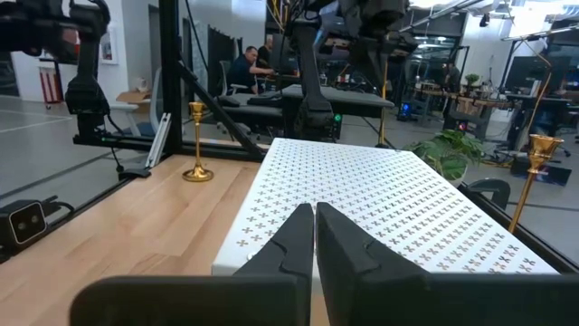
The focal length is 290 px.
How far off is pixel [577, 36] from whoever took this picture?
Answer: It's 349.4cm away.
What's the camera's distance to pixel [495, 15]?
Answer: Close to 418.0cm.
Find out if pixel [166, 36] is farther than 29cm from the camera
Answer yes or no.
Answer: yes
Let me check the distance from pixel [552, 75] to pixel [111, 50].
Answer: The distance is about 596.2cm.
